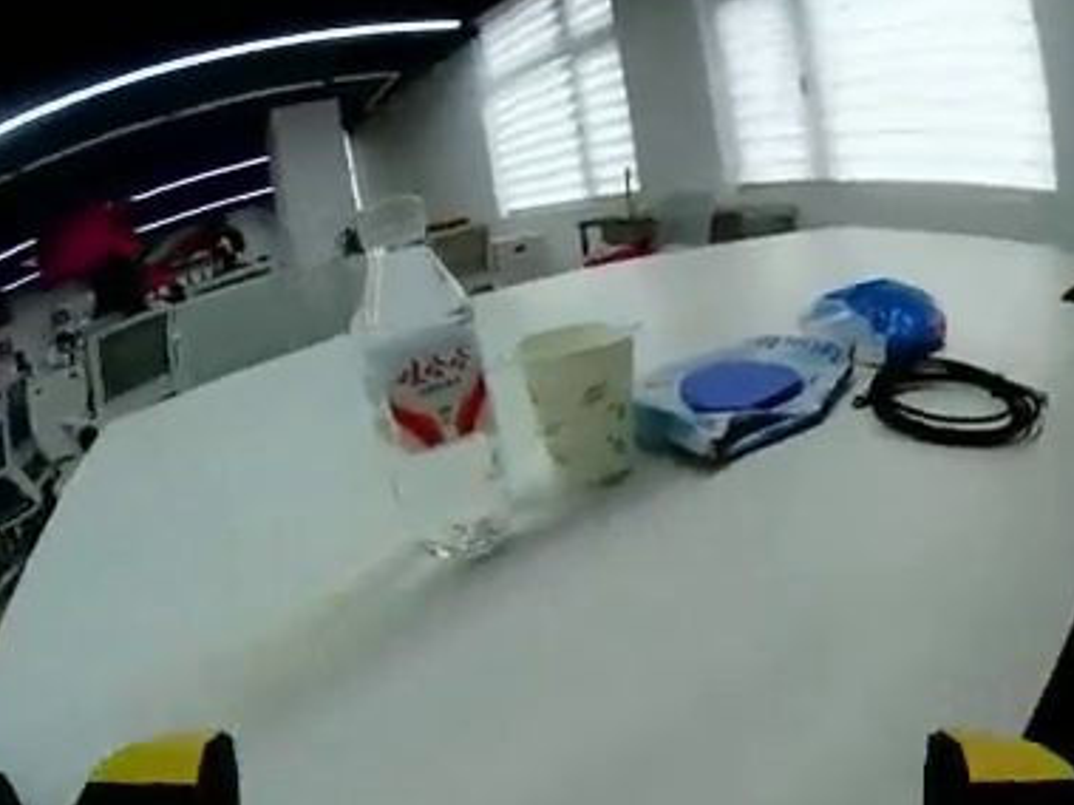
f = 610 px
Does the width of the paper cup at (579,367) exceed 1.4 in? yes
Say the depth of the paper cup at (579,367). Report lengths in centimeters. Estimated at 31.7 cm.
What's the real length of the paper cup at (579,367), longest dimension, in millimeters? About 96 mm.
